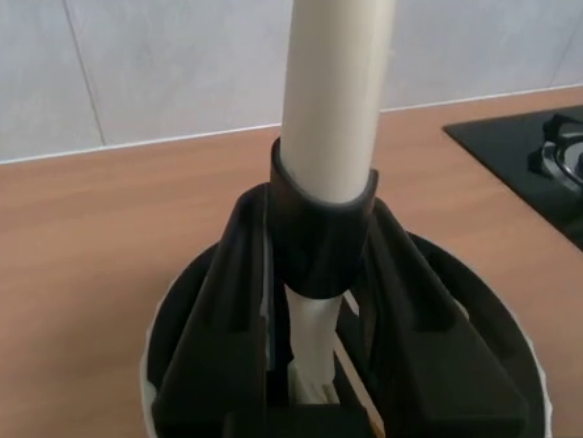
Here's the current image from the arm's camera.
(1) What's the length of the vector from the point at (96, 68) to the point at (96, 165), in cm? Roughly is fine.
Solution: 13
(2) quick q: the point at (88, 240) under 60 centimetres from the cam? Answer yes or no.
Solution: yes
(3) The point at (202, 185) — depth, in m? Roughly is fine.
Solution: 0.53
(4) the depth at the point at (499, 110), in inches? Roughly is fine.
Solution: 28
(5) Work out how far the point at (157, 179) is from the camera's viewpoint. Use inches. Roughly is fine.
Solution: 21
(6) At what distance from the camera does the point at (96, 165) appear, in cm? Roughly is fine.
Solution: 54
